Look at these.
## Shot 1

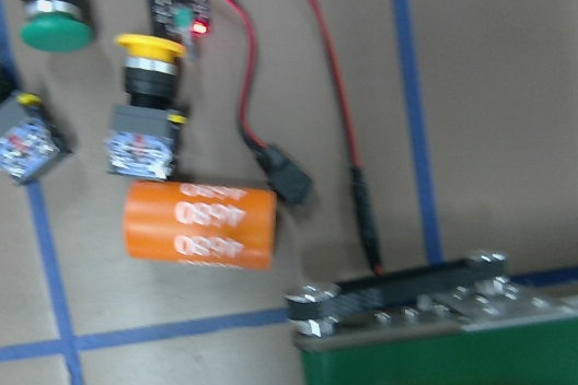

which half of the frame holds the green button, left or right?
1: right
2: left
2

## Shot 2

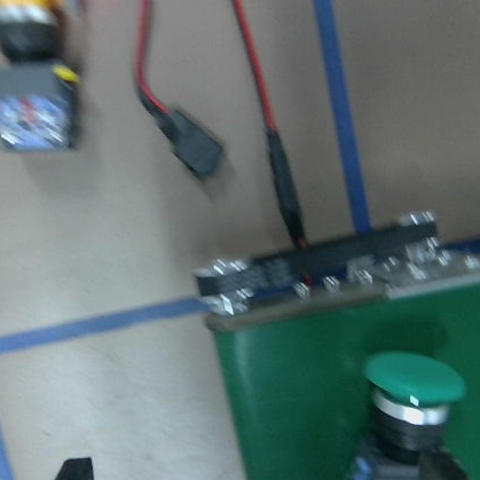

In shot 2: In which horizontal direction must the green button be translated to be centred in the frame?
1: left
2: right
1

